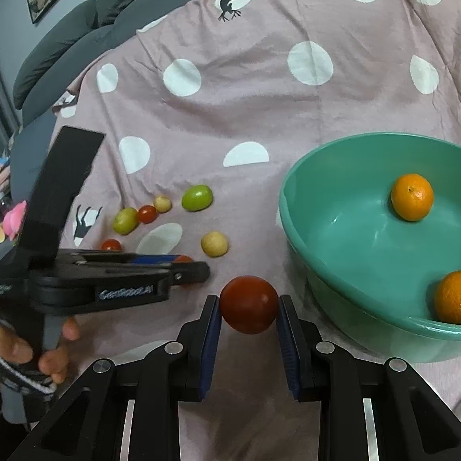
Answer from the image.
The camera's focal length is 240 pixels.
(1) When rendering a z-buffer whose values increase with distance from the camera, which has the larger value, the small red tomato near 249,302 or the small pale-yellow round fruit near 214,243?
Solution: the small pale-yellow round fruit
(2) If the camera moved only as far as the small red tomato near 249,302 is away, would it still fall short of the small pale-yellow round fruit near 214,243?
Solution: yes
